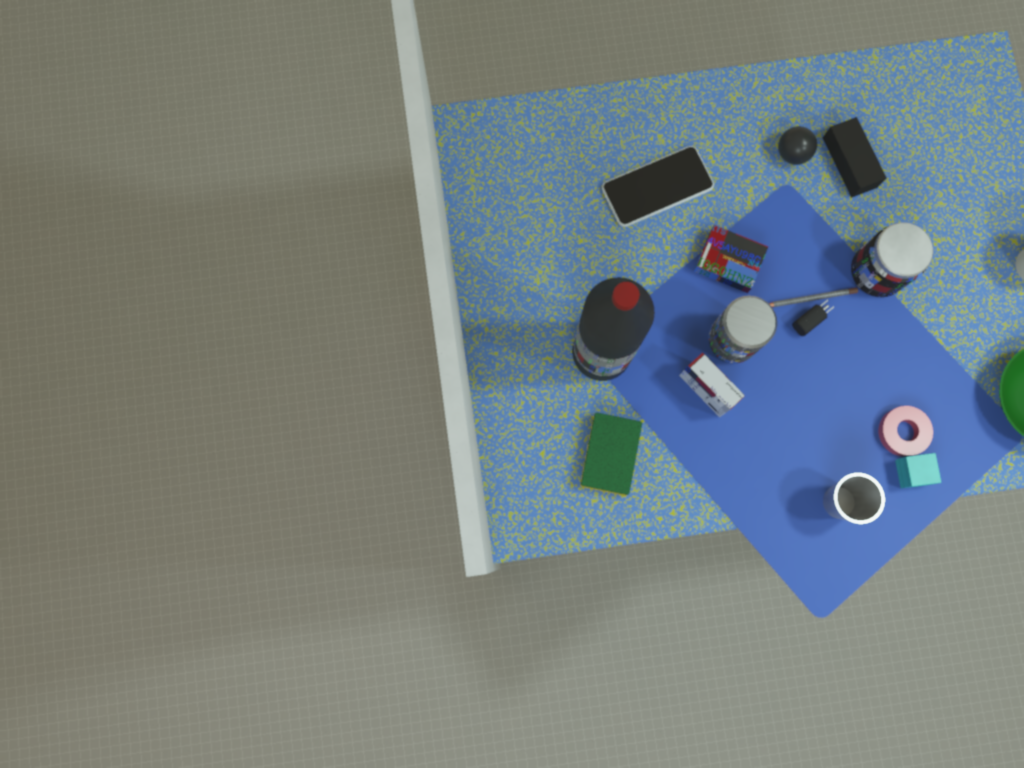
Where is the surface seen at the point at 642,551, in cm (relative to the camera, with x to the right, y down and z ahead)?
(30.3, 38.9, 229.2)

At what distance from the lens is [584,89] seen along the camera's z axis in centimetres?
152.3

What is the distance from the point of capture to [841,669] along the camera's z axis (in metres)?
2.245

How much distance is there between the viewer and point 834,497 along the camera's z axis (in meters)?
1.326

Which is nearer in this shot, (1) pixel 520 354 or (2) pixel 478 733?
(1) pixel 520 354

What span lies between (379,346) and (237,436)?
39.6 centimetres

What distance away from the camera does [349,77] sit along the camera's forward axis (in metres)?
2.505

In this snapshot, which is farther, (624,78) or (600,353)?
(624,78)

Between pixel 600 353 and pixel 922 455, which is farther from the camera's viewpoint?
pixel 922 455

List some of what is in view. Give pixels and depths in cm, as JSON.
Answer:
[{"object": "cube", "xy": [918, 470], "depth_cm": 137.4}]

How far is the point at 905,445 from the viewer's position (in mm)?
1403

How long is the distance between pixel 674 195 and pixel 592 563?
1.067 meters

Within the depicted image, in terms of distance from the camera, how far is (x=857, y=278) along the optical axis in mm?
1446

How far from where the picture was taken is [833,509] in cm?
135.0

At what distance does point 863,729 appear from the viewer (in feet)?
7.289

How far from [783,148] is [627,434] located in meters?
0.487

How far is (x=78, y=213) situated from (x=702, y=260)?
5.559ft

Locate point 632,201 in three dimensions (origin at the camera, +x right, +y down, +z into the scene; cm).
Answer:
(18.1, -27.4, 148.1)
